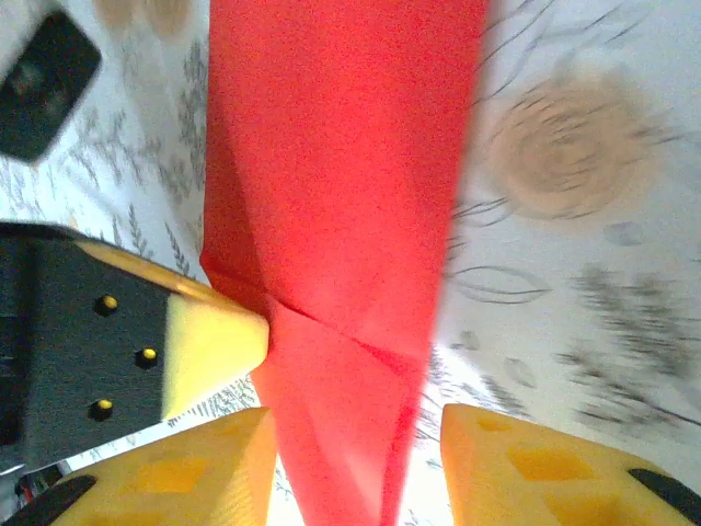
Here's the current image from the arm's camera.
Looking down the gripper's axis, the fingertips are behind the sheet at x=341, y=164 by 48 mm.
To line the gripper up with the sheet at x=341, y=164, it needs to move 4 mm to the left.
In the gripper's frame, the sheet at x=341, y=164 sits relative to its pointing line, up or down, at 46 mm up.
